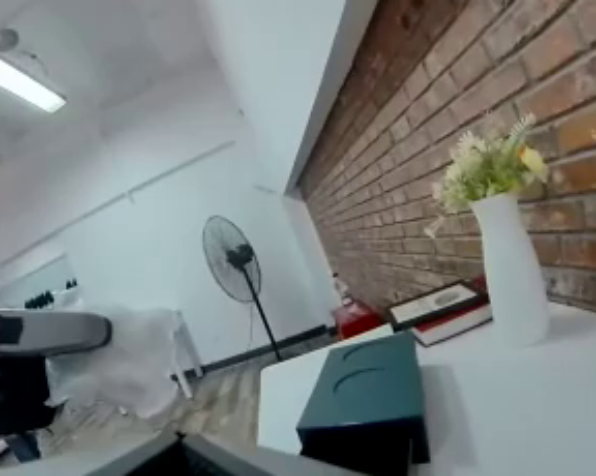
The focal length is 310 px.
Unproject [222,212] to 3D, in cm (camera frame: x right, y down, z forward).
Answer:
(-72.9, -26.7, 305.7)

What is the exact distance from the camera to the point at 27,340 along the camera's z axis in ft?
0.472

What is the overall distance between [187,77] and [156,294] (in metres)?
2.357

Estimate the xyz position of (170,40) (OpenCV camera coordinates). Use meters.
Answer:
(-1.049, -1.911, 2.589)

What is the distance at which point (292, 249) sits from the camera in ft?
10.187

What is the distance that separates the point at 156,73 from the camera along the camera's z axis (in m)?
2.947

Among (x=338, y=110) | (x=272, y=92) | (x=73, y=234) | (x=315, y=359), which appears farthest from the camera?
(x=73, y=234)

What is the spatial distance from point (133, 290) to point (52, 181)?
167.4cm

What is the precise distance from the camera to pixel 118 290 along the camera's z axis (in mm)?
2948

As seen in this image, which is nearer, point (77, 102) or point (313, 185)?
point (313, 185)

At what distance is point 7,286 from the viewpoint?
9.190 ft

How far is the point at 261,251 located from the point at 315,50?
2343mm

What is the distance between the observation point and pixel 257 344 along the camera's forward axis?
3081 mm

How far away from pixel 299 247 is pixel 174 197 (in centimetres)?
134.3

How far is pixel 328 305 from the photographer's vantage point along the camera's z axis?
3032 millimetres

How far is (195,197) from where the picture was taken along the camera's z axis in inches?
119.66

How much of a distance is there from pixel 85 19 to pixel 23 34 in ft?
1.623

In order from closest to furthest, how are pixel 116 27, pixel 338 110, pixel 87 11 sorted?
pixel 338 110, pixel 87 11, pixel 116 27

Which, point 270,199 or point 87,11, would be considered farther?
point 270,199

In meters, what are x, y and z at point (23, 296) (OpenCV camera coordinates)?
(-3.358, 0.669, 2.830)

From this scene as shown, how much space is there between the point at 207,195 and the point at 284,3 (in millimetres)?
2365

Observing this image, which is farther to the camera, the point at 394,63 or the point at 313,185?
the point at 313,185

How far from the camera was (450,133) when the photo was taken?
739 millimetres
